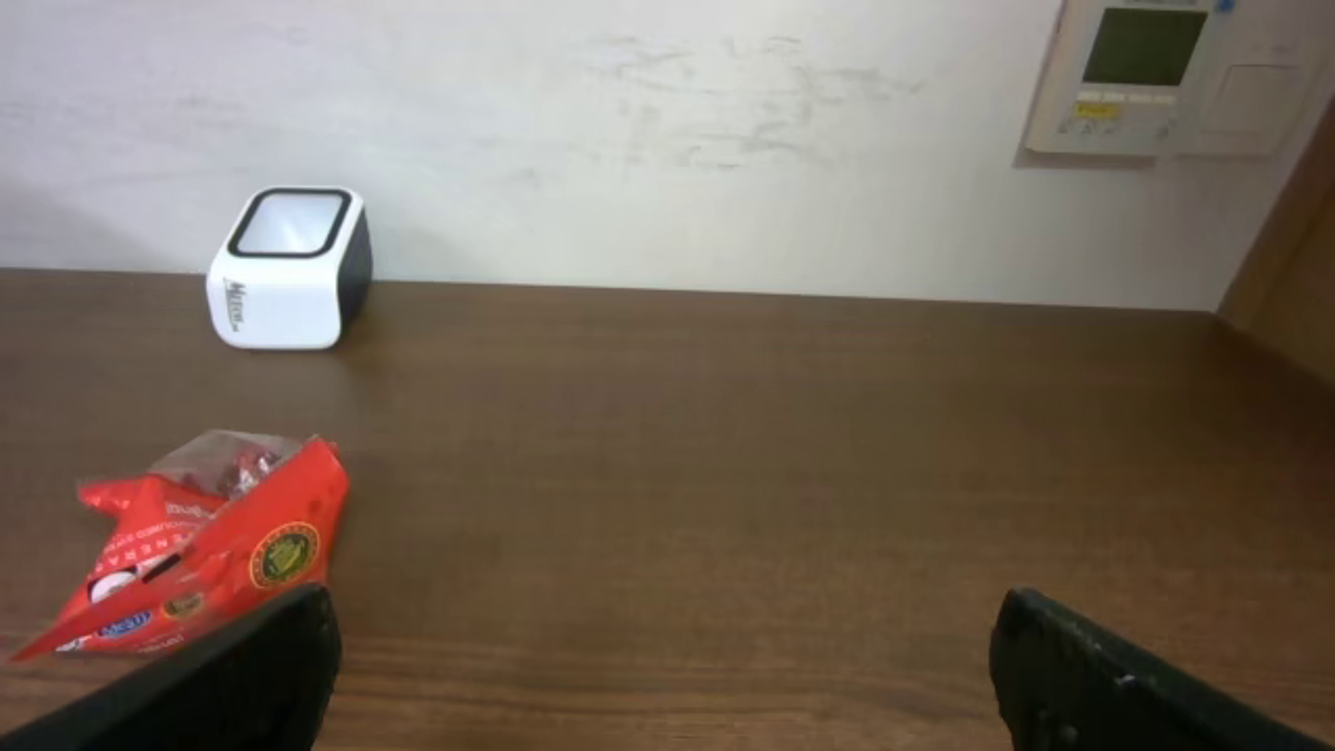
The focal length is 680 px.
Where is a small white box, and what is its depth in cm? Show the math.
Pixel: (288, 272)
Edge pixels: (211, 268), (372, 268)
Span in the image = 372 - 211 = 161 px
Physical span ≈ 11.4 cm
Depth = focal length × physical span / span in the image = 680 × 11.4 / 161 = 48.1 cm
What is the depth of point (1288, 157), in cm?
57.4
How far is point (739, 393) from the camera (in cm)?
47.3
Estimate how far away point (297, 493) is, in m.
0.304
